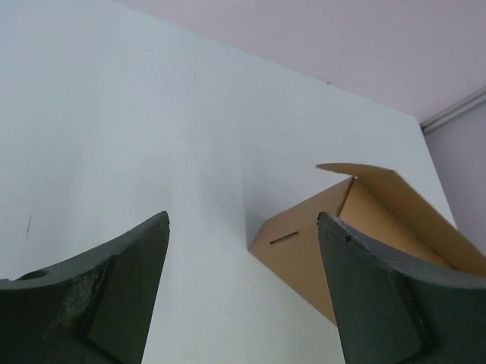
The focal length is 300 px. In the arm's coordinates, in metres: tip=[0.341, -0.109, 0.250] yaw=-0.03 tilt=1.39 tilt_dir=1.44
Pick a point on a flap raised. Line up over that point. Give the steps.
Flap raised: pixel (356, 171)
Spot straight below the gripper: (146, 286)
Gap right in the picture ≈ 0.139 m
Gap up in the picture ≈ 0.085 m
Picture right, in the arm's axes = (cos(yaw), sin(yaw)) = (cos(-0.03), sin(-0.03)) = (1.000, -0.030)
Picture up, in the arm's axes = (-sin(yaw), cos(yaw)) = (0.030, 1.000)
Move = gap right × picture right + gap up × picture up = 0.139 × (1.000, -0.030) + 0.085 × (0.030, 1.000) = (0.142, 0.081) m
New position = tip + move = (0.341, -0.109) + (0.142, 0.081) = (0.483, -0.028) m
Length of the move = √(0.142² + 0.081²) = 0.163 m
Lined up before the move (within 0.02 m)? 0.163 ≥ 0.02, so no
